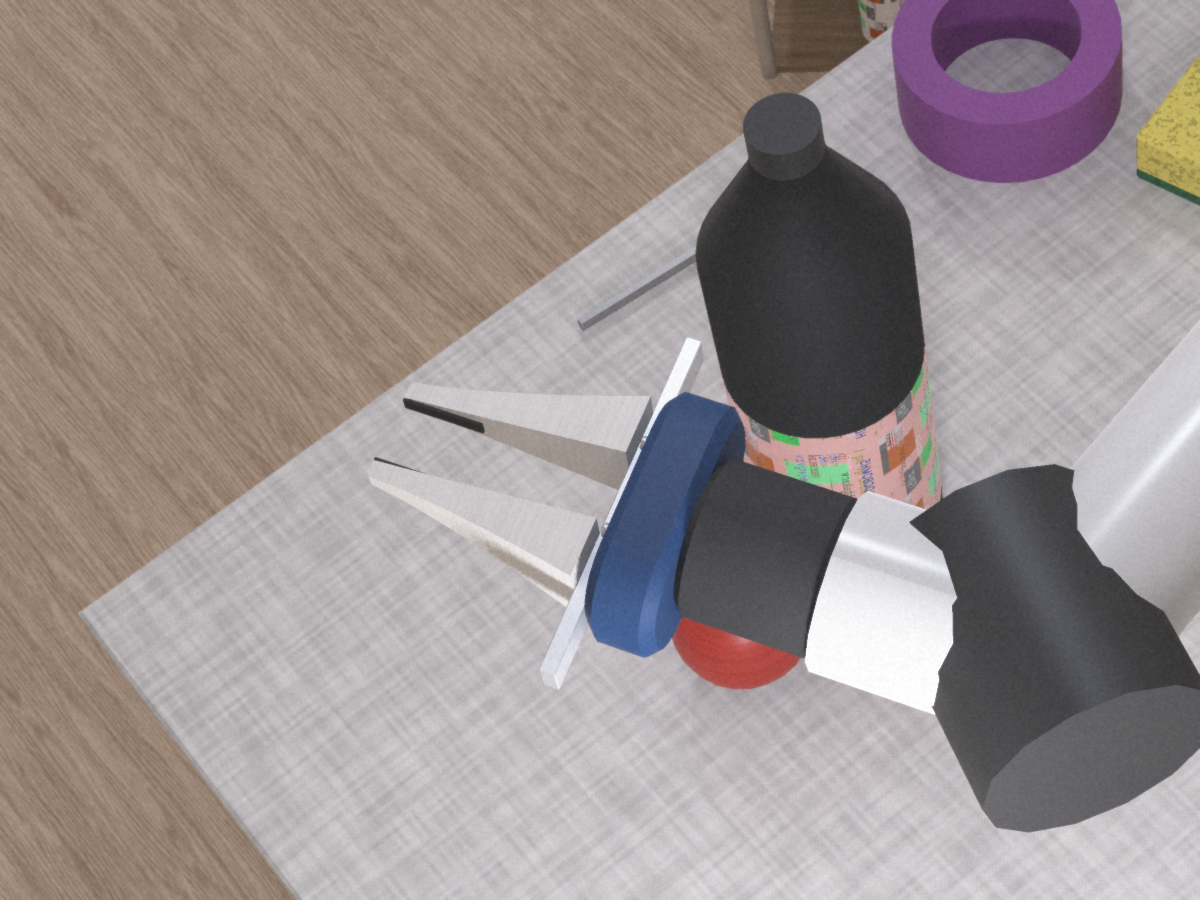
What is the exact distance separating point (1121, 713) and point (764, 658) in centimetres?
39.1

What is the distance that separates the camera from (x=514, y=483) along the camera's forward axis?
1.33m

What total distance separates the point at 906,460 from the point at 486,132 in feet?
4.99

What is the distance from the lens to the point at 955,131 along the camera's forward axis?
135.5 centimetres

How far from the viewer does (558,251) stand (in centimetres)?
254.8

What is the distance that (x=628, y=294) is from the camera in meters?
1.37

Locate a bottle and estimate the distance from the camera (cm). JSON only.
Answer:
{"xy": [819, 313], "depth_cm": 106.3}

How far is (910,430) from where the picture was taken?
115.8 cm

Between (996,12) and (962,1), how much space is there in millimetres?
25

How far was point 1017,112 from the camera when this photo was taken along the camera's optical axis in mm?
1341

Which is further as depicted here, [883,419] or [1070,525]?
[883,419]

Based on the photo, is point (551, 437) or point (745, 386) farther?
point (745, 386)

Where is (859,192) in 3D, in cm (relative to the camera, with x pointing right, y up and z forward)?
(10.2, 10.1, 105.7)

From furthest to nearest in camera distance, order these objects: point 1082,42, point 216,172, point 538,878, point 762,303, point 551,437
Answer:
point 216,172 → point 1082,42 → point 538,878 → point 762,303 → point 551,437

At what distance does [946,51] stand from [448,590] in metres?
0.39

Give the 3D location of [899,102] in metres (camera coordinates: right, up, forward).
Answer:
(0.155, 0.180, 1.396)

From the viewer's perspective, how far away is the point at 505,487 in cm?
133.1

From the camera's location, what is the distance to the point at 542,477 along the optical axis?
1331 mm
